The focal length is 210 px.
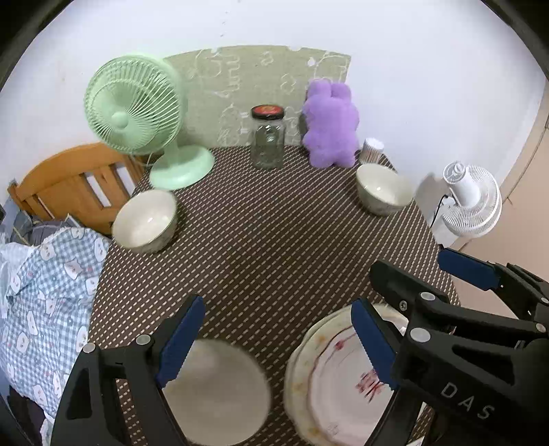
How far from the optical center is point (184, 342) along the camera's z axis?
0.082m

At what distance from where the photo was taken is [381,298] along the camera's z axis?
0.988 ft

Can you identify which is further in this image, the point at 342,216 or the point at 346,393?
the point at 342,216

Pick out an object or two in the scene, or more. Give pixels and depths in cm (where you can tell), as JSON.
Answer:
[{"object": "green fan", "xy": [137, 113], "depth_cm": 23.4}, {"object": "purple plush", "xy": [331, 125], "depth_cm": 41.2}, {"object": "dotted tablecloth", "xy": [275, 247], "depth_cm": 35.1}, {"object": "glass jar", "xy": [268, 137]}]

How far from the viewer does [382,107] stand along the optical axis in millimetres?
452

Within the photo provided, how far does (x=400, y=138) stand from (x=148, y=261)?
2.458ft

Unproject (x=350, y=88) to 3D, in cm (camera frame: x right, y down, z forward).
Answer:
(18.6, -38.0, 40.9)

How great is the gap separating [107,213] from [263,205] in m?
0.692

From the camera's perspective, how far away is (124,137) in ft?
0.869

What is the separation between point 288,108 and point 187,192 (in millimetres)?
325

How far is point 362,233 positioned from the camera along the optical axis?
0.377 meters

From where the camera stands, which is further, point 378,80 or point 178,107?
point 378,80

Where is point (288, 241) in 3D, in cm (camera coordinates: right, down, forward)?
(2.0, 0.4, 35.9)

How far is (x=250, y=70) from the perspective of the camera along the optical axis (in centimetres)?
37.0

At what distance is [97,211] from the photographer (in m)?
0.619

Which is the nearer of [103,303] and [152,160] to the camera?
[103,303]

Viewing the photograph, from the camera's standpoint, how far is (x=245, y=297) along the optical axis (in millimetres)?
299

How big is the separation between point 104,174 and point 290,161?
59.7cm
